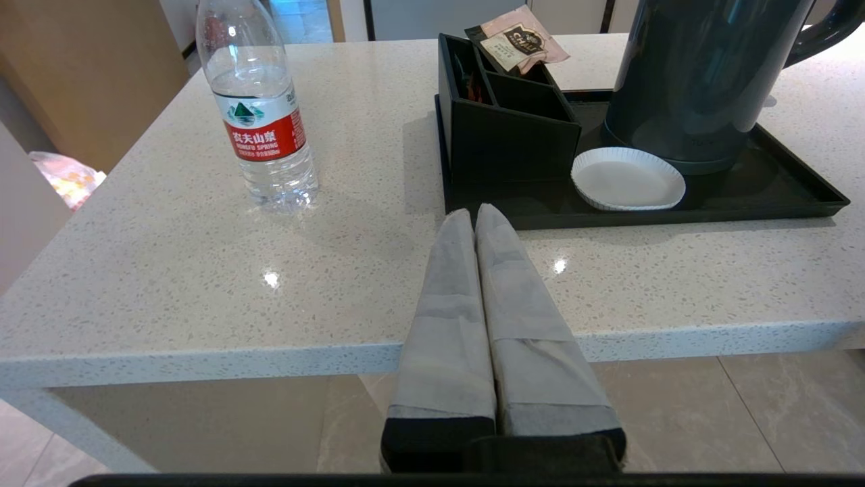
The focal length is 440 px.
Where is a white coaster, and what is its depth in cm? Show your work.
Pixel: (627, 178)
Opposite edges: (571, 179), (684, 179)
Size in the image = 684 - 571 = 113 px
True size ≈ 10.4 cm
Depth = focal length × true size / size in the image = 440 × 10.4 / 113 = 40.5 cm
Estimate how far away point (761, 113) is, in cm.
53.2
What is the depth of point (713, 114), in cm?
39.9
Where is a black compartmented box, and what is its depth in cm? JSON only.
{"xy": [504, 116], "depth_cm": 37.9}
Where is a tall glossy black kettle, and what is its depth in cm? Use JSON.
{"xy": [702, 74], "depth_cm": 38.0}
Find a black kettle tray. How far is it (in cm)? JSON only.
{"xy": [797, 197], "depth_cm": 40.6}
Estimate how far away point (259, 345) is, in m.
0.312
